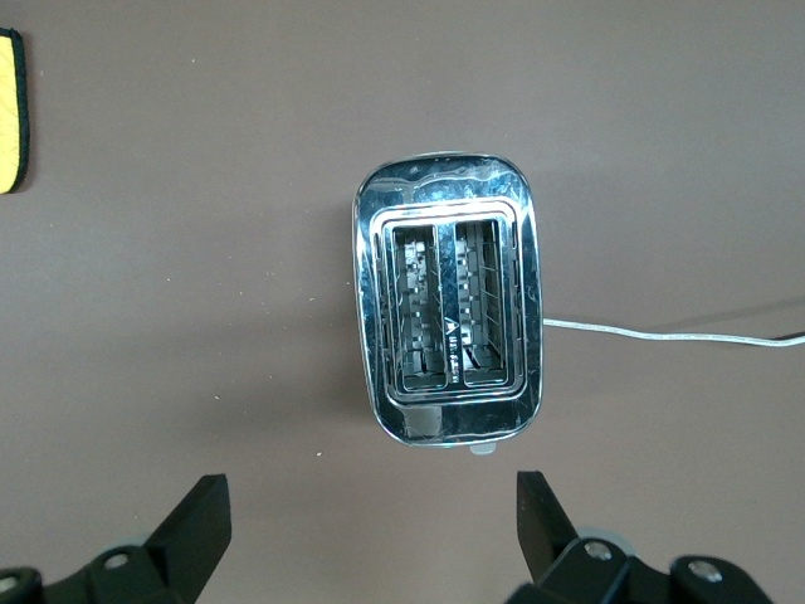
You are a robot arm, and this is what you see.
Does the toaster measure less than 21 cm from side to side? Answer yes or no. Yes.
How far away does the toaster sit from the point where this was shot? Approx. 41.4 cm.
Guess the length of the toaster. Approx. 24.6 cm.
